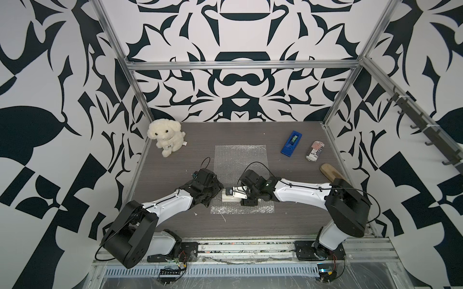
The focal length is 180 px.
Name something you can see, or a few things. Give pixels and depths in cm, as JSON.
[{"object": "blue tape dispenser", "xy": [291, 143], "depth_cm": 105.5}, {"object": "white slotted cable duct", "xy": [119, 271], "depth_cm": 71.7}, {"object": "white plush toy dog", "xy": [168, 134], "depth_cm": 94.5}, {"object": "flag print soda can", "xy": [313, 153], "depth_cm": 102.9}]
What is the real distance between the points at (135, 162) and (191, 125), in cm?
40.6
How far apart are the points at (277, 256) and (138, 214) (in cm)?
58.2
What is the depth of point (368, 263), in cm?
73.9
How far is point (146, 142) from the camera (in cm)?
119.3
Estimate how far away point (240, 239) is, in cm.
80.9
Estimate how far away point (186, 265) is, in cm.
69.4
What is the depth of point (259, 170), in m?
0.997
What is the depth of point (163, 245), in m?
0.591
